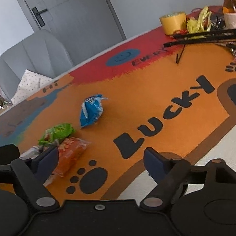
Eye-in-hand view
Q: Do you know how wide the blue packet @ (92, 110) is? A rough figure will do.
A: 3 cm
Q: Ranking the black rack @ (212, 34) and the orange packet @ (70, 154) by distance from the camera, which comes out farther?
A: the black rack
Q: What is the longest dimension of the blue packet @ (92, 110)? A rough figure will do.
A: 5 cm
